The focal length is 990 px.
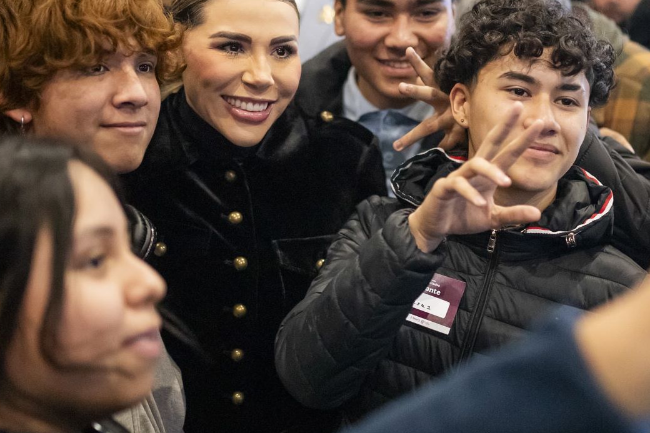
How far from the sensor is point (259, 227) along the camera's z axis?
2457mm

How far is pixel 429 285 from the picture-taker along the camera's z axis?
82.3 inches

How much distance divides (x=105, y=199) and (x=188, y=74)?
1294mm

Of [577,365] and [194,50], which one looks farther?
[194,50]

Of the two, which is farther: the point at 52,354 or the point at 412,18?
the point at 412,18

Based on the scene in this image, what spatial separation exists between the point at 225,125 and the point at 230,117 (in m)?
0.02

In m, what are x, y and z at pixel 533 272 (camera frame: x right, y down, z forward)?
(0.45, 0.12, 2.10)

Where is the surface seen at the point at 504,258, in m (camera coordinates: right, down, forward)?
(0.39, 0.09, 2.12)

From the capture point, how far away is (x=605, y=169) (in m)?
2.50

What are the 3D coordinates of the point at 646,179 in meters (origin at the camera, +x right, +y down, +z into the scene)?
(0.87, -0.10, 2.65)

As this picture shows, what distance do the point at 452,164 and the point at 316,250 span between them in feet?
1.44

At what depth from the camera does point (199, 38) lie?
8.11ft

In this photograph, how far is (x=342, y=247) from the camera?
2266 mm

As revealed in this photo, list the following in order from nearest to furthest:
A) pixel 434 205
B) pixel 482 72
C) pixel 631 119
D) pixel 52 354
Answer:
1. pixel 52 354
2. pixel 434 205
3. pixel 482 72
4. pixel 631 119

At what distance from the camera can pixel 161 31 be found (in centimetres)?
222

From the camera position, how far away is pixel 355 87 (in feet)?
10.3

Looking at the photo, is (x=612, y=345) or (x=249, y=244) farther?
(x=249, y=244)

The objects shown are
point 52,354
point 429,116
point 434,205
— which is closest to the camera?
point 52,354

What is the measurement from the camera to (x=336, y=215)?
2554mm

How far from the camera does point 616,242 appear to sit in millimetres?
2441

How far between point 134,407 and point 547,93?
3.78 ft

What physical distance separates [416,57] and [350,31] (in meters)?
0.42

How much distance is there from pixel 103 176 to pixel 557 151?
1.21 meters
